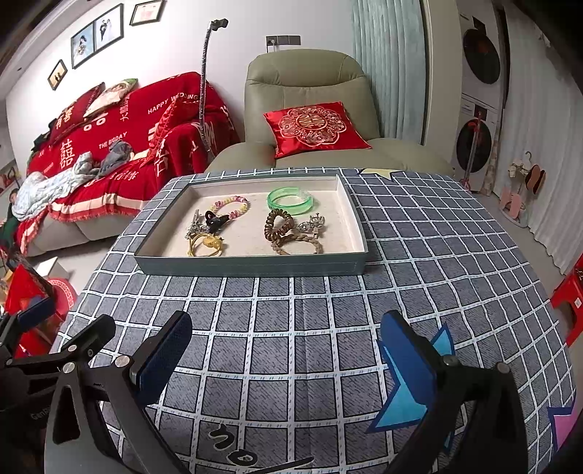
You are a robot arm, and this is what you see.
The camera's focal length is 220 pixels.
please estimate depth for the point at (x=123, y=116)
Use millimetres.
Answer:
1119 millimetres
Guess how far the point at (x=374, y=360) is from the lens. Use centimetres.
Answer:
17.2 centimetres
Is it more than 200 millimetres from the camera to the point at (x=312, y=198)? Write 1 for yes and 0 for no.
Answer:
1
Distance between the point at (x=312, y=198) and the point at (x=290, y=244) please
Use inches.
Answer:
4.9 inches
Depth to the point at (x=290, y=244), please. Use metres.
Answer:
0.292 metres
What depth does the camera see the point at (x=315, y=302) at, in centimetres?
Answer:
22.6 centimetres
